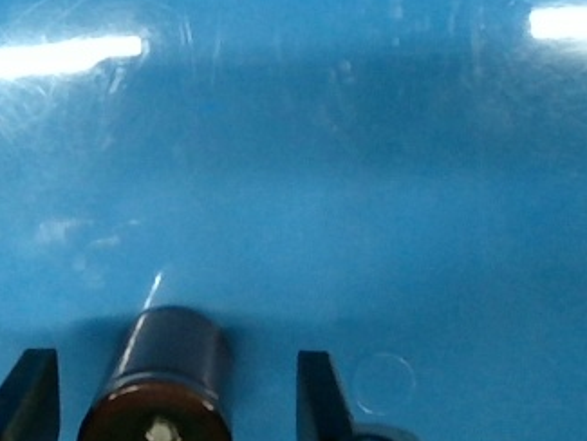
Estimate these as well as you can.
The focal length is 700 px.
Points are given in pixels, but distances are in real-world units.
Measure the straight-line distance from the spot at pixel (116, 159) to the spot at pixel (539, 358).
0.118 meters
For this image, determine the depth of the spot at pixel (542, 22).
0.172 meters
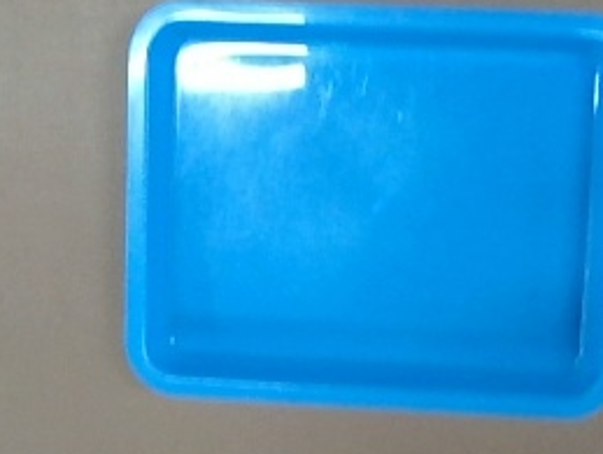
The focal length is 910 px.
Measure the straight-line distance from the spot at pixel (278, 429) to the spot at pixel (275, 359).
0.052 meters
For this image, determine the depth of the spot at pixel (520, 357).
0.621 meters
